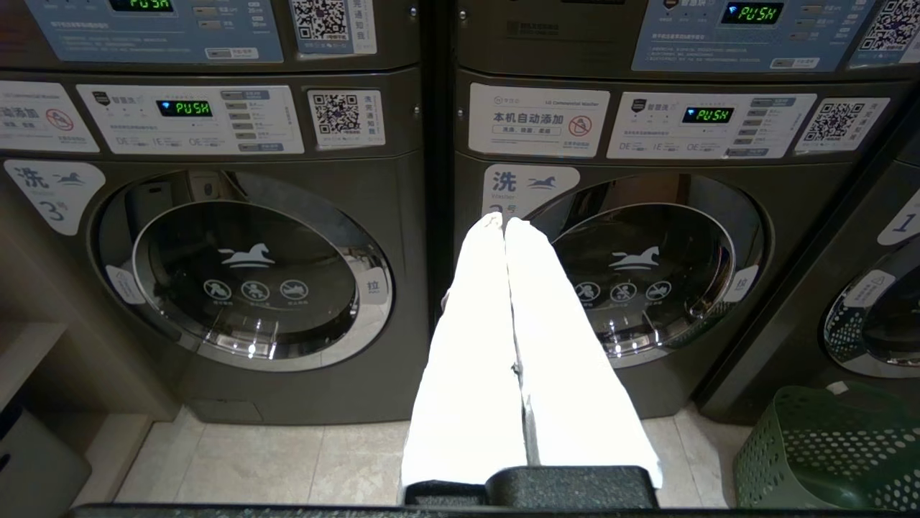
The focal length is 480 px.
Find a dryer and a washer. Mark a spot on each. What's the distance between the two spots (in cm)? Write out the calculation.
Dryer: pixel (831, 332), depth ~ 101.0 cm
Washer: pixel (247, 242), depth ~ 84.6 cm
Difference across the image ~ 119.9 cm
Depth difference = 101.0 - 84.6 = 16.4 cm
Distance = sqrt(difference across the image**2 + depth difference**2) = sqrt(119.9**2 + 16.4**2) = 121.0 cm
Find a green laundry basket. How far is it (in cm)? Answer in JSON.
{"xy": [829, 455], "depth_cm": 117.4}
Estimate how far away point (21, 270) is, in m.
0.87
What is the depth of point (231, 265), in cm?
88.3
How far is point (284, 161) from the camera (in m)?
0.71
